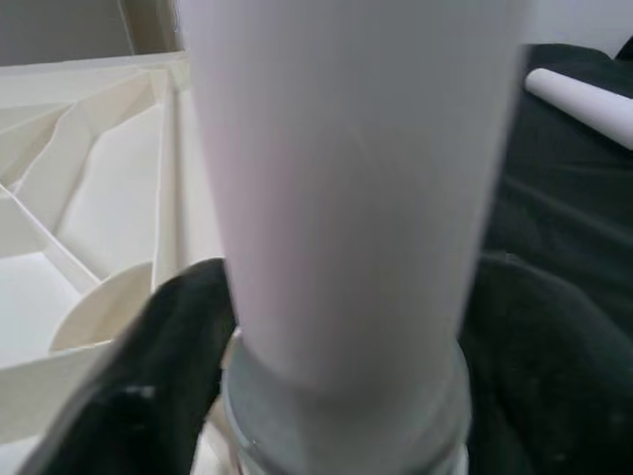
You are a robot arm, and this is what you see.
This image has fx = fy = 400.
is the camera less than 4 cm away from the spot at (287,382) No.
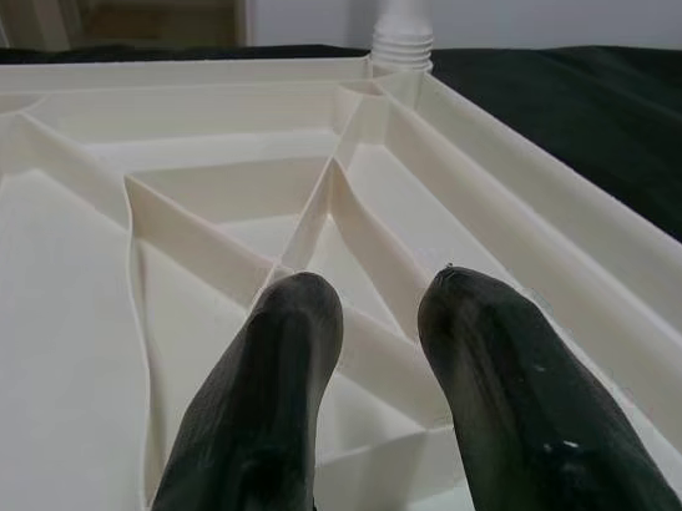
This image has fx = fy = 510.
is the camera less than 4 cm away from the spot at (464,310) No.
